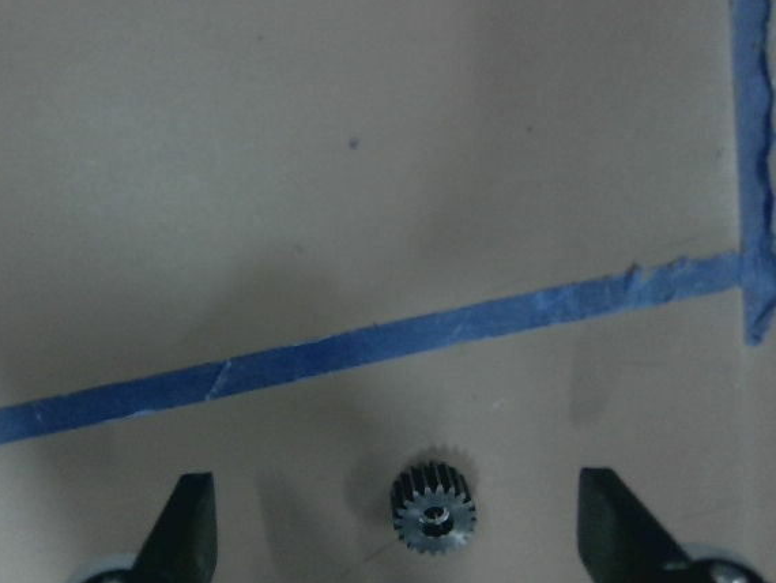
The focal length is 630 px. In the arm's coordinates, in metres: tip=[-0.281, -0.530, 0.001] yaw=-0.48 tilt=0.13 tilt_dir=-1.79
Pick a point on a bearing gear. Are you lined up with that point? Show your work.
Bearing gear: pixel (432, 521)
Spot straight below the gripper: (388, 463)
Error right in the image ≈ 0.011 m
Error up in the image ≈ -0.013 m
Image right, in the arm's axes = (cos(yaw), sin(yaw)) = (cos(-0.48), sin(-0.48)) = (0.887, -0.462)
Image up, in the arm's axes = (-sin(yaw), cos(yaw)) = (0.462, 0.887)
Move = error right · image right + error up · image up = 0.011 · (0.887, -0.462) + (-0.013) · (0.462, 0.887) = (0.004, -0.017) m
Target = tip + move = (-0.281, -0.530) + (0.004, -0.017) = (-0.277, -0.547) m
Distance to move = √(0.004² + (-0.017)²) = 0.017 m
Lined up (within 0.02 m)? 0.017 < 0.02, so yes
